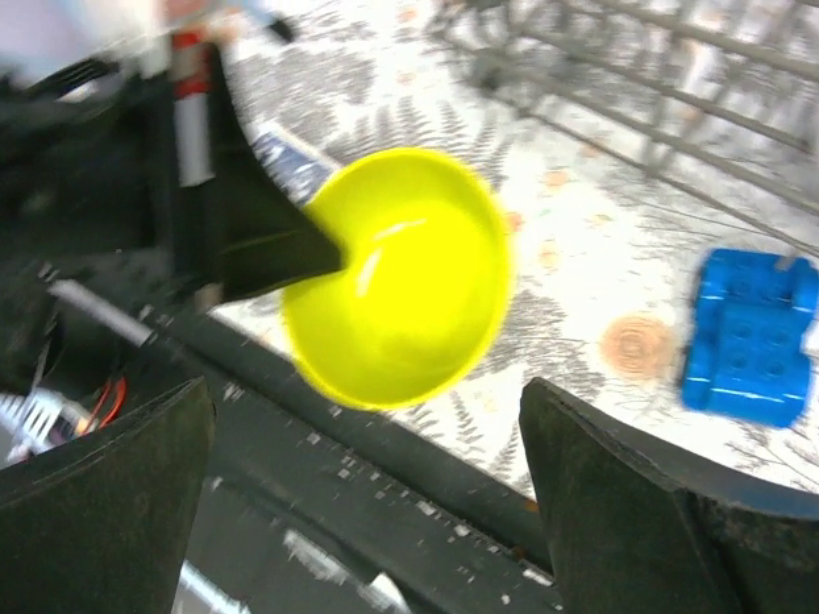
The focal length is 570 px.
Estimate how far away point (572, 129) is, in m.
0.397
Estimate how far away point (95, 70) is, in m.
0.215
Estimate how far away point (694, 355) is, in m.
0.300
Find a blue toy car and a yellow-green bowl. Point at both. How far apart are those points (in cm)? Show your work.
Blue toy car: pixel (748, 368), depth: about 28.4 cm
Yellow-green bowl: pixel (393, 322), depth: about 28.4 cm
Offset across the image: about 18.1 cm
Depth offset = 28.4 - 28.4 = 0.0 cm
Straight-line distance = sqrt(offset across the image^2 + depth offset^2) = sqrt(18.1^2 + 0.0^2) = 18.1 cm
